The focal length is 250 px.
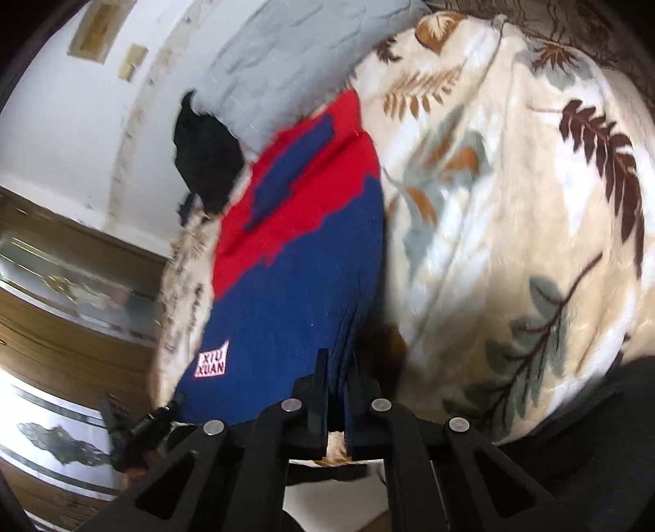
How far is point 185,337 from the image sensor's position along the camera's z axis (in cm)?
58.3

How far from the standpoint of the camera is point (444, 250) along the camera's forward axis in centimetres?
15.7

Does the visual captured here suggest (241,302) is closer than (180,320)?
Yes

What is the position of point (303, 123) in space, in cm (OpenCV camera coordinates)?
(-5.8, -33.9, 44.0)

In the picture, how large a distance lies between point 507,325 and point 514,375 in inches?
1.18

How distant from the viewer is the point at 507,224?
12.5cm

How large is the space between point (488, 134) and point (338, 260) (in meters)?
0.181

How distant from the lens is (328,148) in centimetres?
33.1

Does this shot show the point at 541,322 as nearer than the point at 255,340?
Yes

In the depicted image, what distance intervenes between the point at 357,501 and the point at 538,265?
0.910m

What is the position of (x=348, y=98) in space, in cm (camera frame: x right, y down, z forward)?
(2.8, -32.1, 33.9)

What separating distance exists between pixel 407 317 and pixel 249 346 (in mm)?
212

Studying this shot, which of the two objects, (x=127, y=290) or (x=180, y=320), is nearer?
(x=180, y=320)

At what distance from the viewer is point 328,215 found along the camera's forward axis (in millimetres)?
281

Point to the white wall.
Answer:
(53,122)

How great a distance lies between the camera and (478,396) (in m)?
0.122

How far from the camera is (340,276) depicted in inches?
8.72

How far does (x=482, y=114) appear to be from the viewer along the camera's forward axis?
0.155 metres
